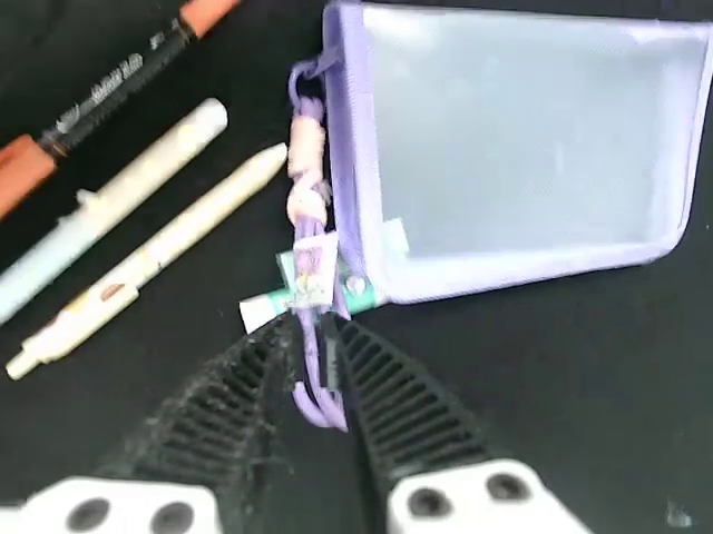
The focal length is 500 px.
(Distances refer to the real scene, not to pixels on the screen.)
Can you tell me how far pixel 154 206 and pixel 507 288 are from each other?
0.188 metres

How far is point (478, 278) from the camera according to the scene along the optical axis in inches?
10.34

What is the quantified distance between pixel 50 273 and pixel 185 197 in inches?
2.42

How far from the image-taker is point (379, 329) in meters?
0.260

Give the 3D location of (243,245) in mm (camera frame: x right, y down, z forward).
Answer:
(-49, -8, 235)

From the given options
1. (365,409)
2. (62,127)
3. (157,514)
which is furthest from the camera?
(62,127)

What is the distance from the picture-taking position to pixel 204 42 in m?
0.221

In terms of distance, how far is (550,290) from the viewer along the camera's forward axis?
0.954 ft

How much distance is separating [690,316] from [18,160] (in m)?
0.377

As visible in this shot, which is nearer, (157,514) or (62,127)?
(157,514)

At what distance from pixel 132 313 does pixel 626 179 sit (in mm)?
278

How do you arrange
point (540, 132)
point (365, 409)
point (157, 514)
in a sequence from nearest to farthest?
point (157, 514), point (365, 409), point (540, 132)

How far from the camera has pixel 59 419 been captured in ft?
0.714

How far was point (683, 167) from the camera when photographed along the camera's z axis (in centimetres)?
31.0

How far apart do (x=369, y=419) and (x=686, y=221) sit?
0.305 metres

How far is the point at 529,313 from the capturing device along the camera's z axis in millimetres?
288

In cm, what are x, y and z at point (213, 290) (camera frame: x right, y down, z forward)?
(-6.3, 1.3, 23.3)

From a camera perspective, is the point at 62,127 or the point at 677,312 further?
the point at 677,312

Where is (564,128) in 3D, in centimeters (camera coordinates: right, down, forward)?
(11.9, -7.4, 28.0)

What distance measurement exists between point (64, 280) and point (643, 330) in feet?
1.051

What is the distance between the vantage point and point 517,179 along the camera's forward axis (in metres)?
0.275

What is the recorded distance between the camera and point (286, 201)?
239mm

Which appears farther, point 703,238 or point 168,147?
point 703,238
